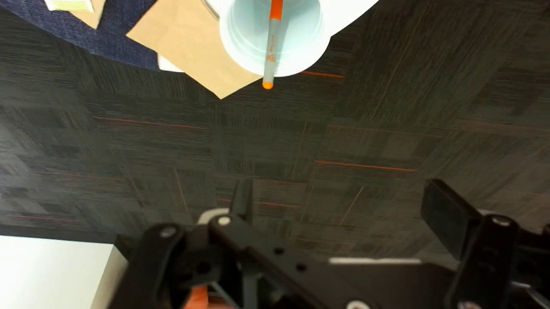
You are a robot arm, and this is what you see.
### Of the point at (121, 192) and the point at (302, 235), which lies nearer to the camera?
the point at (121, 192)

### Tell me the distance from the viewpoint to the point at (408, 227).
around 2.51 meters

### How far does the point at (486, 43) lie from the point of view of this shot?
around 1.19 meters

### How far is the point at (167, 257) from the point at (121, 192)?
around 2.46 meters

### From where this photo was taken, how far away is the point at (441, 262)?
around 3.05 meters

